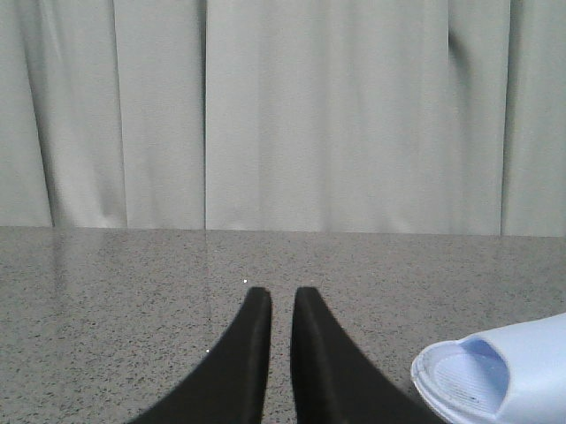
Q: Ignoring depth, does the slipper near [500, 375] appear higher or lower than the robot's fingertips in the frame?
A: Lower.
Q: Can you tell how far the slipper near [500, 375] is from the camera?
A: 265 millimeters.
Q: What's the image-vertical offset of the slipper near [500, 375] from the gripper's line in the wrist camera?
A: Down 124 millimeters.
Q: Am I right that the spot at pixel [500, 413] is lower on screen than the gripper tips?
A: Yes.
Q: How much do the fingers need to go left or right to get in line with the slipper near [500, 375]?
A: Right 132 millimeters.
